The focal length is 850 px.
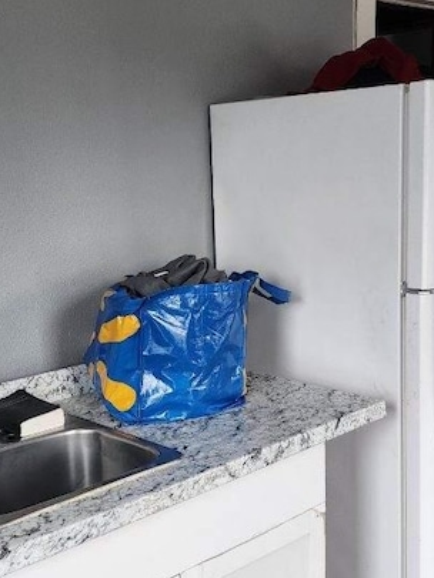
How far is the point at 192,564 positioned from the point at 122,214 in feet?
3.25

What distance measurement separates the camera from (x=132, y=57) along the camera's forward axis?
7.40 feet

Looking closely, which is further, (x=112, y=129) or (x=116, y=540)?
(x=112, y=129)

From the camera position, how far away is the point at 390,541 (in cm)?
214

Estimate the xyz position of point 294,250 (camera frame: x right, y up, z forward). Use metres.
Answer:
(0.20, 0.10, 2.26)

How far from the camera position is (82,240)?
2.18 metres

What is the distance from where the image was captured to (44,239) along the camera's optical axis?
2.10 m

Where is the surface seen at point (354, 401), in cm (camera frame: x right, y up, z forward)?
(33, -27, 202)

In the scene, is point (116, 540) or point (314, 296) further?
point (314, 296)

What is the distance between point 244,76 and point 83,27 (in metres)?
0.59

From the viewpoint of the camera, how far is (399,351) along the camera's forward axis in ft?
6.74

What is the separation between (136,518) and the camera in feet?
4.78

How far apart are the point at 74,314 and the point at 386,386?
80 centimetres

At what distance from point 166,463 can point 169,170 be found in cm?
100

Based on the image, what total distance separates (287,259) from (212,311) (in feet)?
1.38

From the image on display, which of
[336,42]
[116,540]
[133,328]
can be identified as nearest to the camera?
[116,540]

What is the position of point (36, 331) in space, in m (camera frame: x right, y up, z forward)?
(-0.45, -0.11, 2.10)

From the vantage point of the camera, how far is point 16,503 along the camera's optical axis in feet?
6.00

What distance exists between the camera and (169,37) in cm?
234

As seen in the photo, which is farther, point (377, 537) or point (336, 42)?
point (336, 42)

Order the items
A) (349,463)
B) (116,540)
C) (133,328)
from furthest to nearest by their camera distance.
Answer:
1. (349,463)
2. (133,328)
3. (116,540)

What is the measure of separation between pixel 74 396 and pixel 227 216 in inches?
27.1

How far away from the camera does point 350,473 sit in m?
2.22
